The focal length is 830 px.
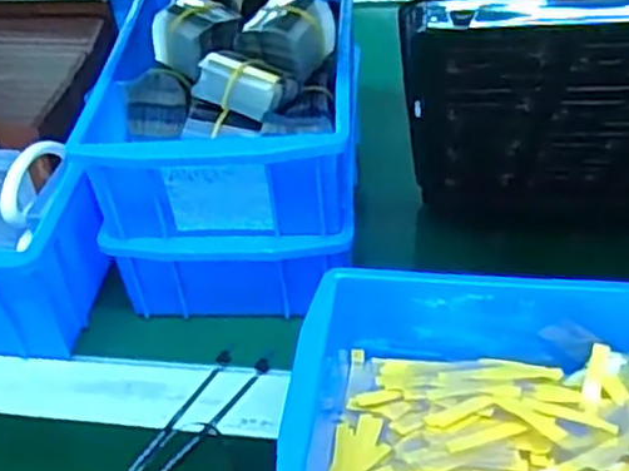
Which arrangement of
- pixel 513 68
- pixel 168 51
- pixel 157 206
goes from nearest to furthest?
pixel 513 68 < pixel 157 206 < pixel 168 51

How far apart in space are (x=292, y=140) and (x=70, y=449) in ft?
0.60

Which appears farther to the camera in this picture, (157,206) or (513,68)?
(157,206)

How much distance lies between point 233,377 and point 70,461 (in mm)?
92

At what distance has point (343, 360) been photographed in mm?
414

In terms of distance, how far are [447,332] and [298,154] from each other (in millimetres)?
115

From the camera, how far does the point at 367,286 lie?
0.39m

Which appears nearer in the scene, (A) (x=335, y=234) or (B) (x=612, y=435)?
(B) (x=612, y=435)

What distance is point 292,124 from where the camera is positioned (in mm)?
415

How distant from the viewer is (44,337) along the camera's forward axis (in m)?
0.44

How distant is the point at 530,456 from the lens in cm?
35.5

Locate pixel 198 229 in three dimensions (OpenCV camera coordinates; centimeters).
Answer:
(-5.9, -0.3, 42.2)

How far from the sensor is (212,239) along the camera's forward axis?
424 millimetres

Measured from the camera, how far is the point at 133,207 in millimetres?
411

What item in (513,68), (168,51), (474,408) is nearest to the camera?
(513,68)

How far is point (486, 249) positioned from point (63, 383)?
0.27 metres

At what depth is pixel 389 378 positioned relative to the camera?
0.39 m

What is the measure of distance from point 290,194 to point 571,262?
21.4 centimetres

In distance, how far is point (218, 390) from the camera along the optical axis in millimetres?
425

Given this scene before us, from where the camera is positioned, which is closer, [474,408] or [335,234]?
[474,408]

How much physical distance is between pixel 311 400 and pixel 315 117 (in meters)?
0.15

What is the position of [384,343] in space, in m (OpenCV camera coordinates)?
(0.035, 0.055, 0.425)

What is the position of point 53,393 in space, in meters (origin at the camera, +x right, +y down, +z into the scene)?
(-0.137, 0.083, 0.426)
